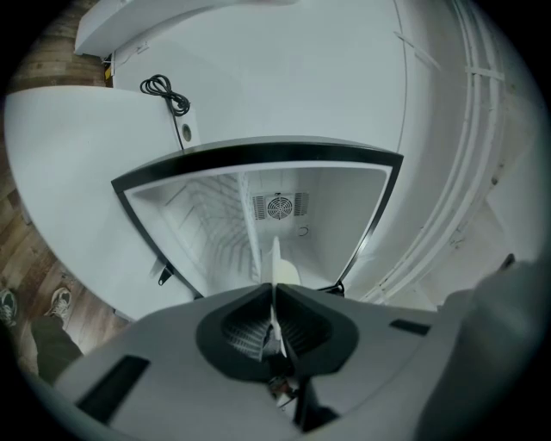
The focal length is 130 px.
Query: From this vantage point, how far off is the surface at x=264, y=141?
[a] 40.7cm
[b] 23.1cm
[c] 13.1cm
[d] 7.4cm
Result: [c]
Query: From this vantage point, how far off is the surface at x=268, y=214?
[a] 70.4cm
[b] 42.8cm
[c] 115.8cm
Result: [b]
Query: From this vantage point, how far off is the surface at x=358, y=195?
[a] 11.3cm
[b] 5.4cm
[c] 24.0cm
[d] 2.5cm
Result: [c]
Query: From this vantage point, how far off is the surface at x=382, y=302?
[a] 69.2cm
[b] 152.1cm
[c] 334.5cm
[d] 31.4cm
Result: [b]
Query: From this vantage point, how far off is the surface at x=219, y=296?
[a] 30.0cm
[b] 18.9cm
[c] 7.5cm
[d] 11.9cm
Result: [c]
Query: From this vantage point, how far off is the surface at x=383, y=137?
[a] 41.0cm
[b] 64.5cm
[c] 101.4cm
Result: [b]
